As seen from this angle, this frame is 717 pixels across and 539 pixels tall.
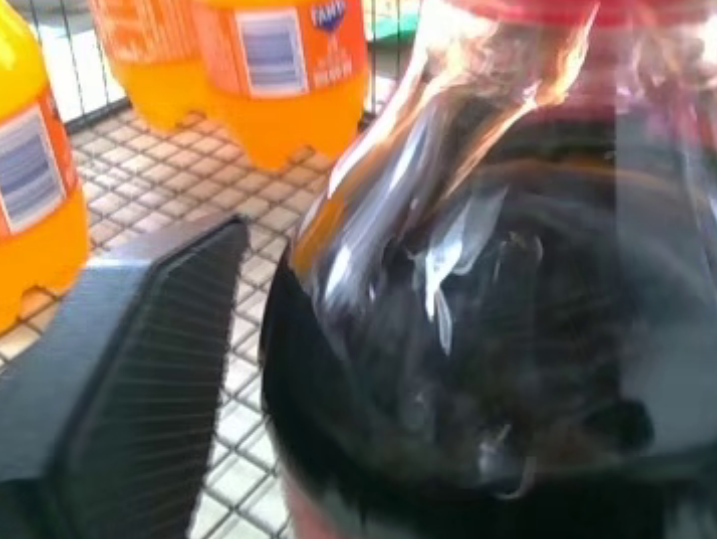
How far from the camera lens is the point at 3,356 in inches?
9.42

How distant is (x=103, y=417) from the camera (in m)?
0.06

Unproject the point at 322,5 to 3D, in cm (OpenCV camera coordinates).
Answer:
(-1.2, -8.9, 26.5)

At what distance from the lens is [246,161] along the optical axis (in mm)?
316

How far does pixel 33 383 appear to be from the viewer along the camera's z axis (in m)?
0.07

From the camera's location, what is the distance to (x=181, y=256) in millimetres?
80

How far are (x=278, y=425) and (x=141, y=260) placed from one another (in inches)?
0.80

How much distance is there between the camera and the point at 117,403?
0.07 m

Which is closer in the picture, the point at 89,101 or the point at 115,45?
the point at 115,45

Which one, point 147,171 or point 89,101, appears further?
point 89,101

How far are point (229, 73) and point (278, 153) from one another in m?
0.04

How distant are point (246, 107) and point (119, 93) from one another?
0.348 ft

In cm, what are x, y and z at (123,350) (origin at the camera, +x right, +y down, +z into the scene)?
(-1.9, 0.7, 6.8)

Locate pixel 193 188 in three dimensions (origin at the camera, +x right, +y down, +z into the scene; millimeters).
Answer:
(-61, -31, 303)

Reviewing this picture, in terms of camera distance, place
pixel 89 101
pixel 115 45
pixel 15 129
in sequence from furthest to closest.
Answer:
pixel 89 101 → pixel 115 45 → pixel 15 129

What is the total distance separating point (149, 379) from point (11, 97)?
169 mm

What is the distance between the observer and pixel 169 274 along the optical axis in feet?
0.25

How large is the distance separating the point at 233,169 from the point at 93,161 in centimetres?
6.0

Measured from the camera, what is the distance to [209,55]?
280 mm

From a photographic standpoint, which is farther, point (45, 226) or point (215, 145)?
point (215, 145)

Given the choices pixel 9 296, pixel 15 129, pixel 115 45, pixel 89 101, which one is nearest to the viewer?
pixel 15 129

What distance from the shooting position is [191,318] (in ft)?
0.27
